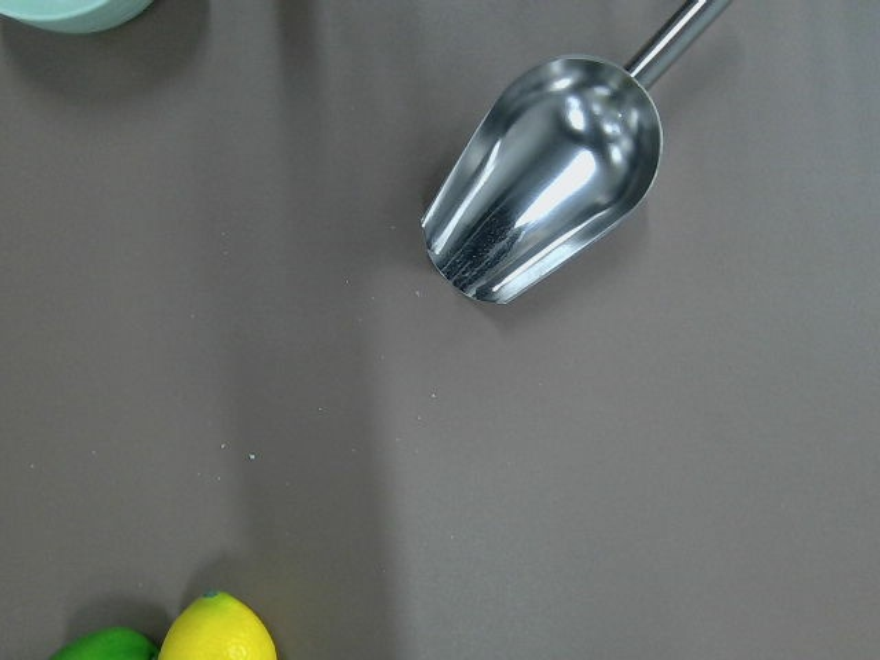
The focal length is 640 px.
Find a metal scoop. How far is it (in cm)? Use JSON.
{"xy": [560, 158], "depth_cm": 36.0}
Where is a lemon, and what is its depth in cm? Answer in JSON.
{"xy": [217, 629], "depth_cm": 35.1}
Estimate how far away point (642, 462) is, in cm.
38.3
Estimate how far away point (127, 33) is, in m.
0.398
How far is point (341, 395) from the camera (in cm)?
39.1
